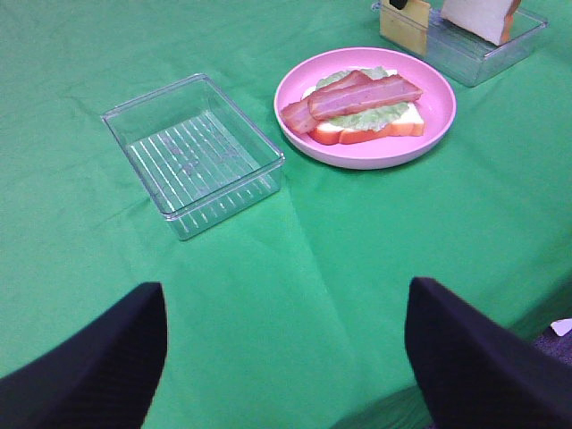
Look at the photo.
Laterally, the plate at pixel (384,152) lies away from the gripper tips by 119 mm right.
In the gripper's forward direction, the gap from the tips to the plate at pixel (384,152) measures 381 mm.
